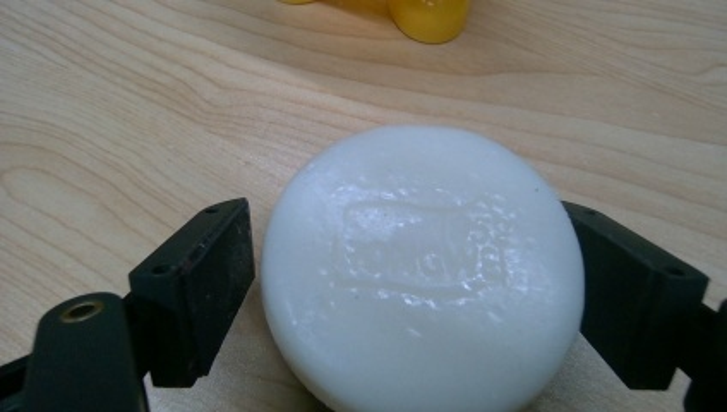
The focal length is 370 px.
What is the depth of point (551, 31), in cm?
14.9
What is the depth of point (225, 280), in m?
0.08
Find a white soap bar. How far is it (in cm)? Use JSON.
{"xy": [424, 265], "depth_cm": 6.2}
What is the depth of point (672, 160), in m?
0.12
